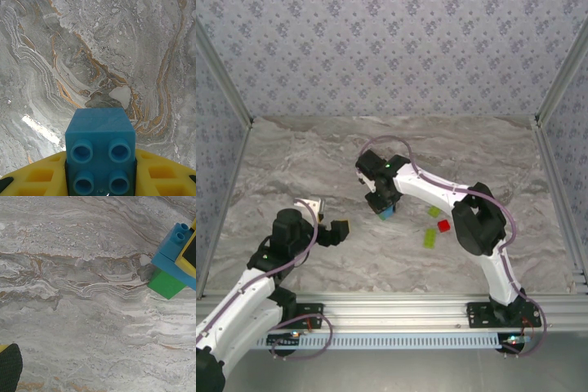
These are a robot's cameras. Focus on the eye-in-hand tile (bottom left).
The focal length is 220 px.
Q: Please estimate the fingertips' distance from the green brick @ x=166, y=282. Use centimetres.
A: 16.5
